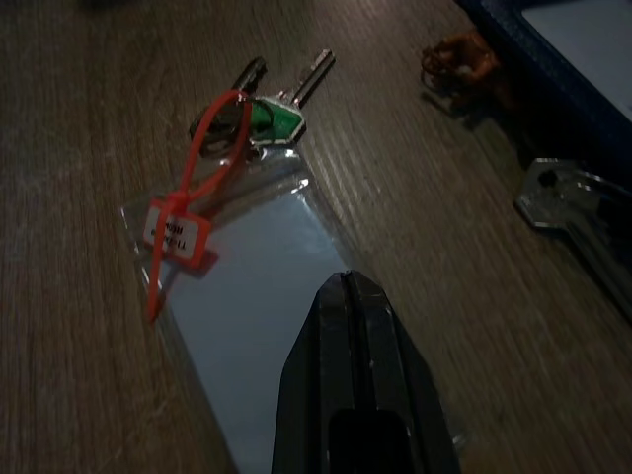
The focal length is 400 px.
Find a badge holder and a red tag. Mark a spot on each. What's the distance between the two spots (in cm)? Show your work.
Badge holder: pixel (233, 313), depth: about 12.1 cm
Red tag: pixel (188, 231), depth: about 12.3 cm
Difference in the image plane: about 2.9 cm
Depth difference = 12.3 - 12.1 = 0.2 cm
Straight-line distance = sqrt(difference in the image plane^2 + depth difference^2) = sqrt(2.9^2 + 0.2^2) = 2.9 cm
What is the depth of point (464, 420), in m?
0.11
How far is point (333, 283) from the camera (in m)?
0.10
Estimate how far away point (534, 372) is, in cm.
11.1
